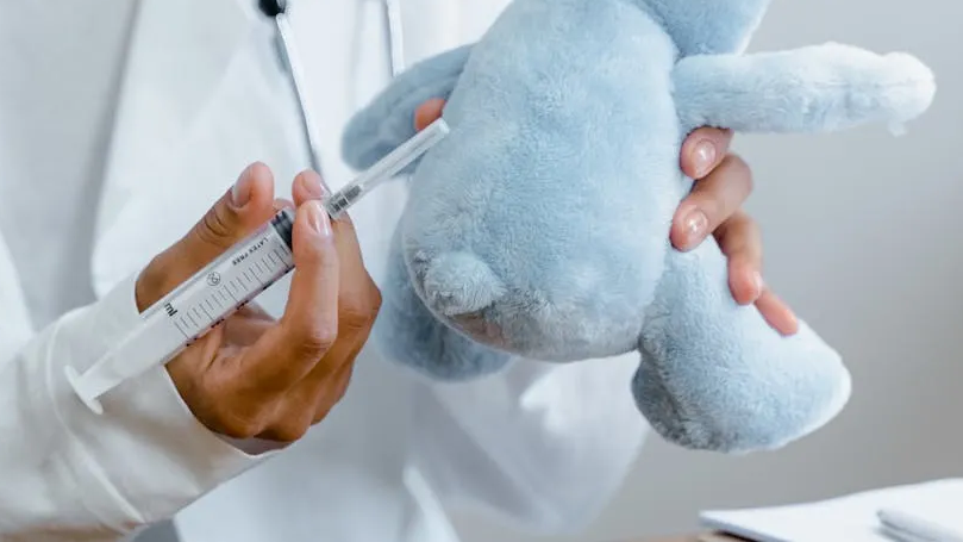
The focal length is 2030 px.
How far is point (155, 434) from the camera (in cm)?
80.5
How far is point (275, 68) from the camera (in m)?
0.95
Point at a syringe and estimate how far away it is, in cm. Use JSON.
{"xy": [226, 284], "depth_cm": 75.8}
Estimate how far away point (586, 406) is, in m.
1.01
